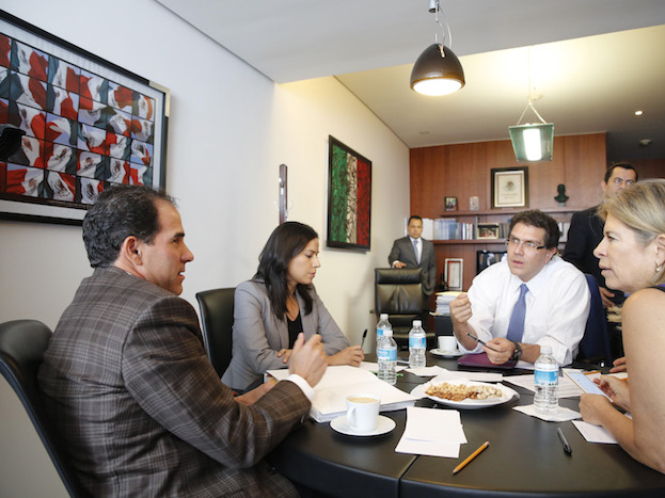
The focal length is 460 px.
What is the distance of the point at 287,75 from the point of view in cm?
337

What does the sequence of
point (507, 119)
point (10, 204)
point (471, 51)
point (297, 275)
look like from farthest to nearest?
point (507, 119) → point (471, 51) → point (297, 275) → point (10, 204)

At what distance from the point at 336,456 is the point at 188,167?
2.14 metres

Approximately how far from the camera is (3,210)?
1.75m

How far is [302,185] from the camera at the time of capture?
12.8 ft

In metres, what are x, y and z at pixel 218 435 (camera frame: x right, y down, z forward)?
(-0.23, 0.38, 0.94)

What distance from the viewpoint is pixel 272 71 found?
3.32 meters

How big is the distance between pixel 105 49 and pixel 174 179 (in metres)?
0.71

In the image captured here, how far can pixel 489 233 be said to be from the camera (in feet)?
21.6

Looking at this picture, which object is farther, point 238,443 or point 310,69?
point 310,69

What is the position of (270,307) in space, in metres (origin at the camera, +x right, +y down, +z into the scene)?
(-0.28, 0.27, 2.13)

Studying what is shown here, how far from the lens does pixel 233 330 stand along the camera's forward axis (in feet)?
6.98

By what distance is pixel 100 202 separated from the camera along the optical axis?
1145 mm

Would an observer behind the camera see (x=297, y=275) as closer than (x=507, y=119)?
Yes

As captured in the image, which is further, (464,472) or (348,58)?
(348,58)

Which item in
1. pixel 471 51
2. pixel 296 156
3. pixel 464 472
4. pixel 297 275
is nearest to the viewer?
pixel 464 472

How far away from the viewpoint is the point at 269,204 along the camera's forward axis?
3.44 metres

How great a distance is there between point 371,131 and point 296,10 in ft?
10.1

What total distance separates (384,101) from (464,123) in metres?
1.31

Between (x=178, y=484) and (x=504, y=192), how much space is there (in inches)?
253

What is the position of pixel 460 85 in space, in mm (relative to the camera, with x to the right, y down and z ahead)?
(688, -876, 2451)

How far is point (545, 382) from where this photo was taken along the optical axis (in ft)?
4.00

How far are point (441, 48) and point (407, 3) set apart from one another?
0.33 m
